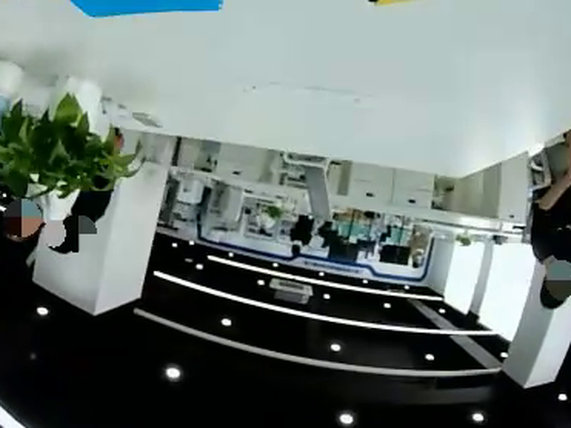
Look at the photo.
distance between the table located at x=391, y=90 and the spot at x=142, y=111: 0.8 meters
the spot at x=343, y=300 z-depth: 6.0 meters
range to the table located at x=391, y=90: 0.5 meters
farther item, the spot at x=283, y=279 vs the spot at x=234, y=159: the spot at x=283, y=279
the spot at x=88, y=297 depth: 2.9 meters
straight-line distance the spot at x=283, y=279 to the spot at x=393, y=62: 5.3 meters
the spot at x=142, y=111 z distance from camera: 0.9 meters
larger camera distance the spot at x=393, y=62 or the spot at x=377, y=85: the spot at x=377, y=85
